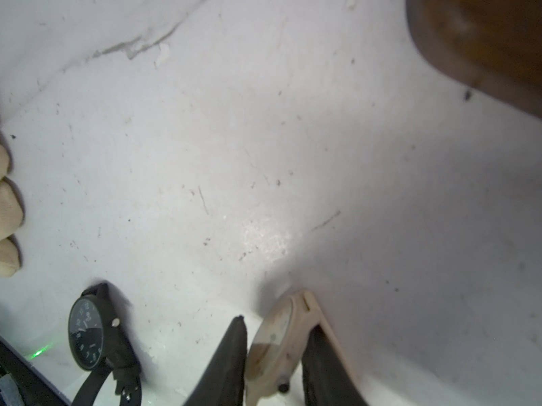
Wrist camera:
If I tell you to grab whichever is farther left in the image, which do you take, the beige watch at [294, 316] or the black watch at [100, 347]? The black watch
Which half of the photo would a careless crop have to discard to lose the black watch at [100, 347], right or left? Left
If the beige watch at [294, 316] were picked up and set down right beside the black watch at [100, 347], would it have moved mostly away from the camera or toward the camera? Away from the camera
